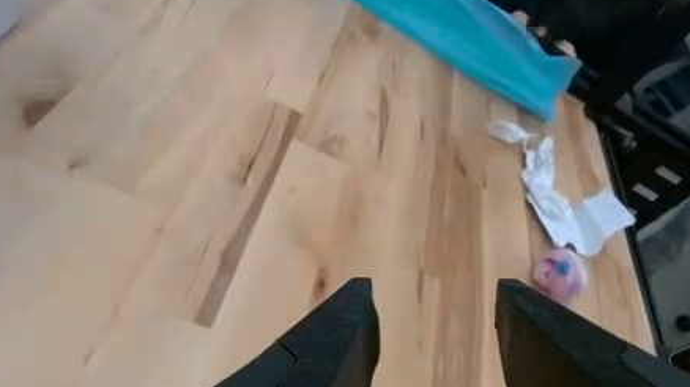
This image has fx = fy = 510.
Left/right offset of the white tissue scrap at <582, 225> with respect to the end effector?
A. left: 17 cm
B. right: 17 cm
B.
Sideways move to line up with the pink wrapper ball, please.
A. right: 12 cm
B. left: 12 cm
A.
Along the approach axis, how far is the pink wrapper ball ahead of the jaws?
A. 3 cm
B. 6 cm
C. 13 cm
D. 27 cm
D.
